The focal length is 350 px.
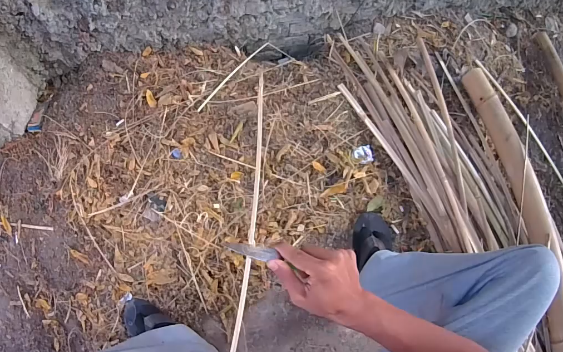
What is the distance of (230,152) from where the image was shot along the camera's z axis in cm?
88.2

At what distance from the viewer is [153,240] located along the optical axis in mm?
807

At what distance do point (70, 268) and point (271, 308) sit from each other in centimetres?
53.3

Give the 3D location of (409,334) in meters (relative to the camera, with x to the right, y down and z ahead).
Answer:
(0.169, 0.200, 0.385)

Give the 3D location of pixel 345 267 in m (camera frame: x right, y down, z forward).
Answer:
(0.081, 0.114, 0.415)

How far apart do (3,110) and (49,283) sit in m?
0.496

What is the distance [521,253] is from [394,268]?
0.294 m

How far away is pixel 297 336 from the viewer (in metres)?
0.761

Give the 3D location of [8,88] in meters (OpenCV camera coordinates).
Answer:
(-0.746, -0.237, 0.705)

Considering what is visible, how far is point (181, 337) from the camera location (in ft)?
2.228

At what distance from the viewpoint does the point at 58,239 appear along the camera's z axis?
770mm

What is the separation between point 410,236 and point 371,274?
0.191m

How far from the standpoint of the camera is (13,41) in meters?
0.674

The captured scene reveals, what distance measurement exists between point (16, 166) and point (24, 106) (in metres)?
0.184

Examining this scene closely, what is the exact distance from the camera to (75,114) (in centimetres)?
81.9

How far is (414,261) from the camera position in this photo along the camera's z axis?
666 millimetres

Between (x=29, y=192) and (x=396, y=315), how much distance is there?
939 mm

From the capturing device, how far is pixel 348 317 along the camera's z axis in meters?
0.409
